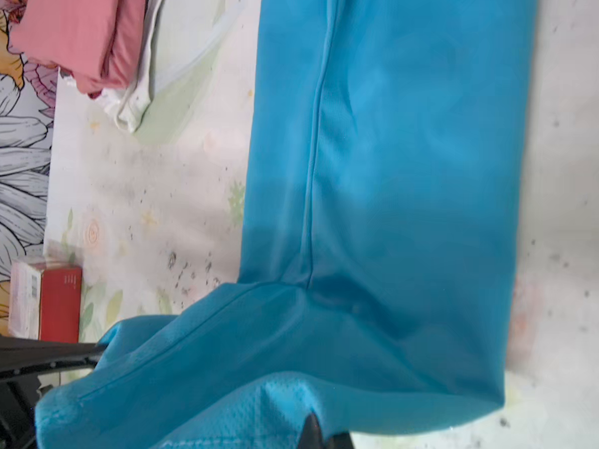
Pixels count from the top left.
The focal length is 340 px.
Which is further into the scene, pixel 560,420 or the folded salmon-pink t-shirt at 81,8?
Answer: The folded salmon-pink t-shirt at 81,8
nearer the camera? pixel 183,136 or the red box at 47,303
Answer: Pixel 183,136
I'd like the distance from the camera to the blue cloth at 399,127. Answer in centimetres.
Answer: 18.8 centimetres
